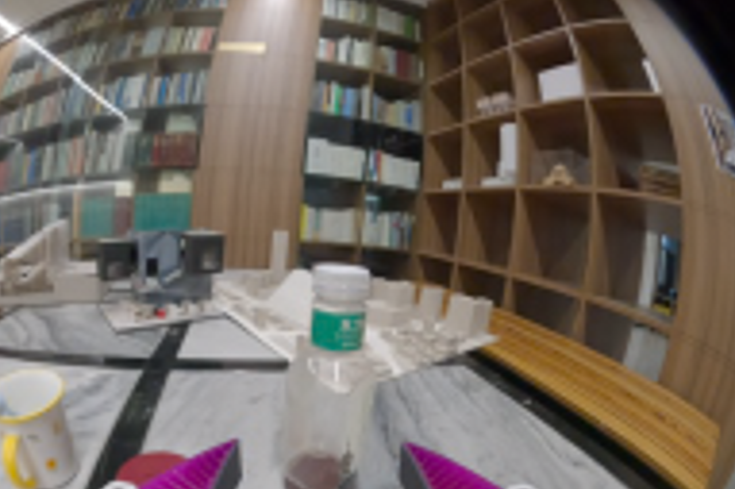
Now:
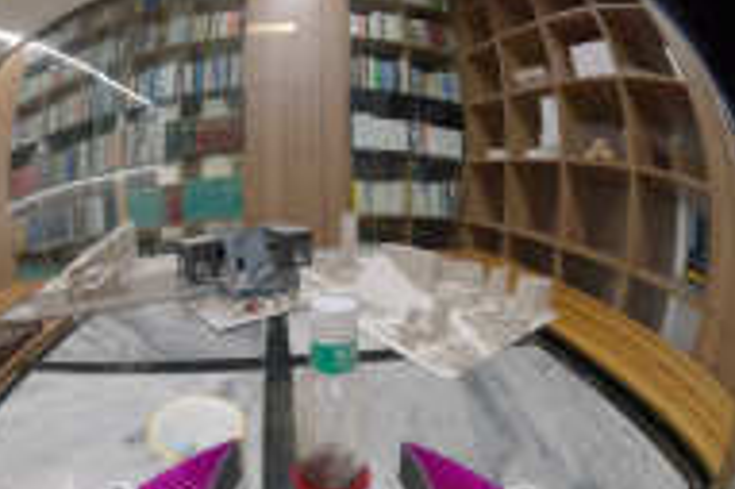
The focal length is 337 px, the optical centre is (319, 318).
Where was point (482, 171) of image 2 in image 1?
[437, 202]
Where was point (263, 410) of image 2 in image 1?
[123, 406]
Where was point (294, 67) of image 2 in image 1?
[256, 87]
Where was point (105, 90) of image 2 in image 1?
[78, 95]
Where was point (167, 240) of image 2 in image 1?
hidden
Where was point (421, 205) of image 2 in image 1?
[370, 235]
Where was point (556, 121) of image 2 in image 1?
[514, 148]
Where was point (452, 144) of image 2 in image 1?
[408, 174]
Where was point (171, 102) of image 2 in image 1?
[136, 113]
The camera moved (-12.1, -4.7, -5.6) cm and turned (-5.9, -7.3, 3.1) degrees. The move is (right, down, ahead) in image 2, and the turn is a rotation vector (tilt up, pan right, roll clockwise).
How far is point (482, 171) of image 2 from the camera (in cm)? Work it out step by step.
In image 1: (437, 202)
Lens distortion: too large to triangulate
Depth ≈ 235.2 cm
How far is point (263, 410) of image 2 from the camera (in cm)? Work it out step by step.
In image 1: (123, 406)
Lens distortion: too large to triangulate
Depth ≈ 47.7 cm
